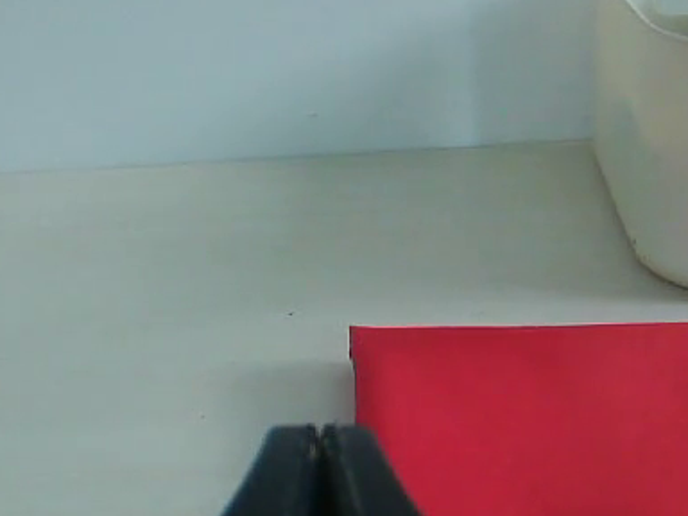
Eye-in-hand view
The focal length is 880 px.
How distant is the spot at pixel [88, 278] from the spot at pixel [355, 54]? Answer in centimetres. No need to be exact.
25 centimetres.
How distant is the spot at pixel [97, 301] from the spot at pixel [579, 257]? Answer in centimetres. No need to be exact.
29 centimetres.
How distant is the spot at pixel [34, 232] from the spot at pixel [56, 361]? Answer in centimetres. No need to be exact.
16 centimetres.
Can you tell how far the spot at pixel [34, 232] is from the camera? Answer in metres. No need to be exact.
0.60 metres.
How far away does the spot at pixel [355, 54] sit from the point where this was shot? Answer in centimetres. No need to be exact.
64 centimetres.
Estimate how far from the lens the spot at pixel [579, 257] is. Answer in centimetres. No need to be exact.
53 centimetres.
